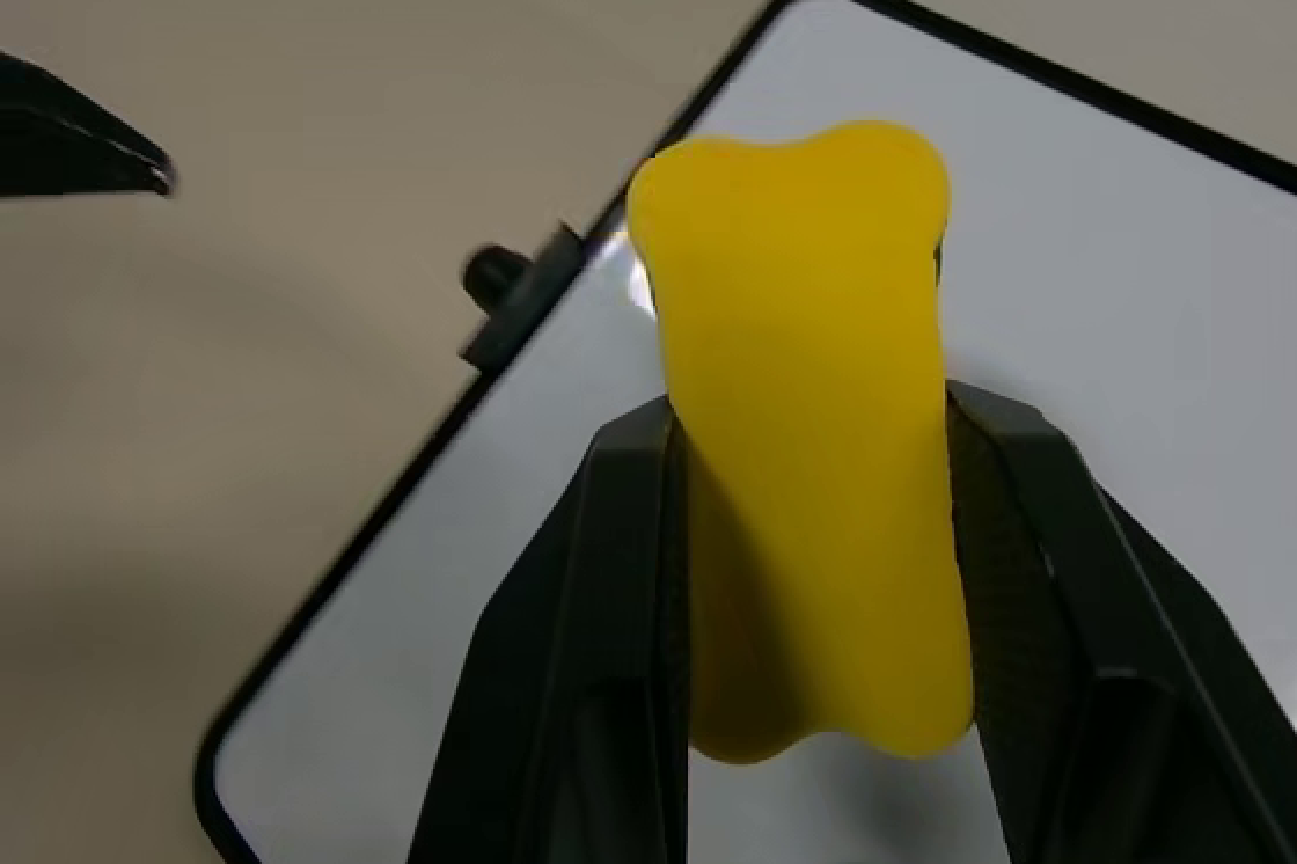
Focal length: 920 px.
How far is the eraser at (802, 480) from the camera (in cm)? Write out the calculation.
Real size ≈ 6.2 cm
Edges: (786, 141), (814, 733)
Size in the image = √((814 - 786)² + (733 - 141)²) = 593 px
Depth = focal length × real size / size in the image = 920 × 6.2 / 593 = 9.6 cm
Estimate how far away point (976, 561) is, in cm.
8.4
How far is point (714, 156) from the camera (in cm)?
10.0
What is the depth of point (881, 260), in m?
0.096
